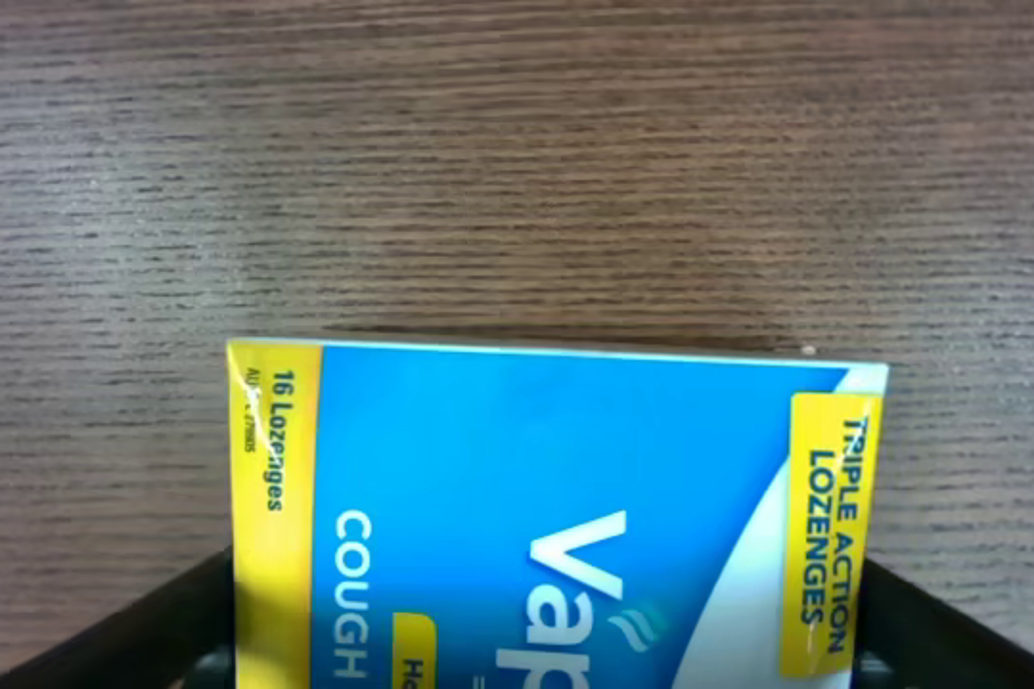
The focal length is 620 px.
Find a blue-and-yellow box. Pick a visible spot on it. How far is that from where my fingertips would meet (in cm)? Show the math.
Where the fingertips would meet: at (553, 570), depth ~ 9.5 cm
Blue-and-yellow box: at (561, 517), depth ~ 7.3 cm
Ahead = object depth - fingertip depth = 7.3 - 9.5 = -2.2 cm
Right of the fingertips ~ 0.1 cm
Down from the fingertips ~ -1.4 cm
Distance = sqrt(ahead**2 + right**2 + down**2) = sqrt((-2.2)**2 + 0.1**2 + (-1.4)**2) = 2.6 cm
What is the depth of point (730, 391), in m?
0.073
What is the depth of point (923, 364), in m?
0.100
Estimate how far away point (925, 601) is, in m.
0.071
